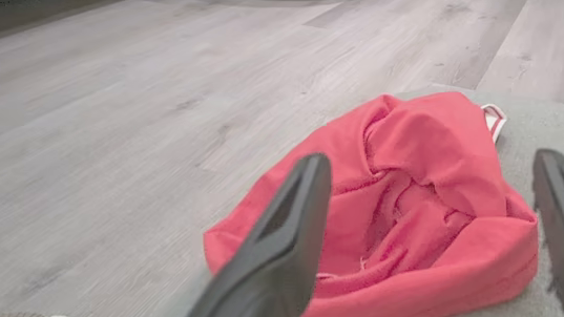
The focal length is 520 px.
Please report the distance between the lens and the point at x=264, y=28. ~6.3 ft
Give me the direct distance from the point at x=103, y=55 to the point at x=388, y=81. ~2.9 ft
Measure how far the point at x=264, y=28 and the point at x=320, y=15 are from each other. ~0.8 ft
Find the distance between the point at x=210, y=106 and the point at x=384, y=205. ~3.7 ft
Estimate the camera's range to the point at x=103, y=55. ~5.8 ft
